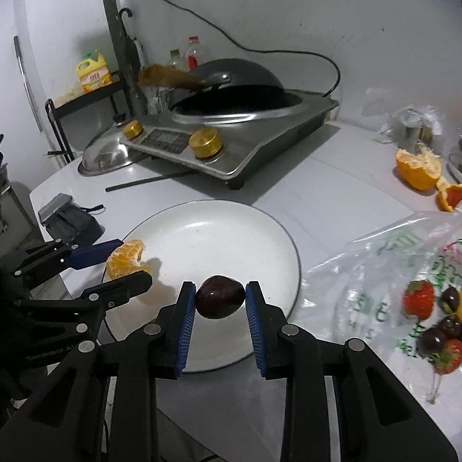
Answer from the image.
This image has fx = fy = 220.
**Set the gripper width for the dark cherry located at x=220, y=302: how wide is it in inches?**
Just about 1.0 inches.

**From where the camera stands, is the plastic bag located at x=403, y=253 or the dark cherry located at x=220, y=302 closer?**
The dark cherry, by the look of it.

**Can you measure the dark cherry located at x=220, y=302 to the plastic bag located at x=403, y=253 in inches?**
Straight line: 6.8 inches.

